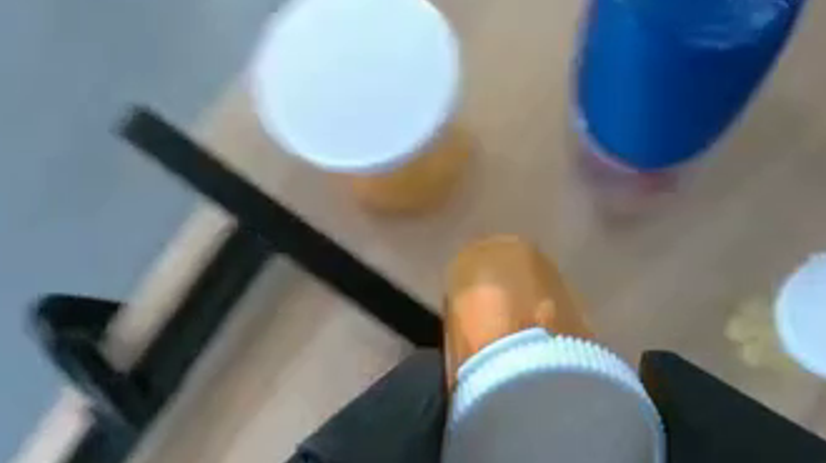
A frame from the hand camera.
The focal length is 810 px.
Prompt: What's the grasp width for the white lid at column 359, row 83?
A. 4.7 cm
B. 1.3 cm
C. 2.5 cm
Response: A. 4.7 cm

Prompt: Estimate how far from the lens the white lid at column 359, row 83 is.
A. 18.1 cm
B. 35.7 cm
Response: A. 18.1 cm

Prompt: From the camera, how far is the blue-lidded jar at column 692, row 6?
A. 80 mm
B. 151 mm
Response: B. 151 mm

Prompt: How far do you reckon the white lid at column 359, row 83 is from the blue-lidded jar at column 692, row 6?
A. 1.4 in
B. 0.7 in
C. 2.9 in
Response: C. 2.9 in

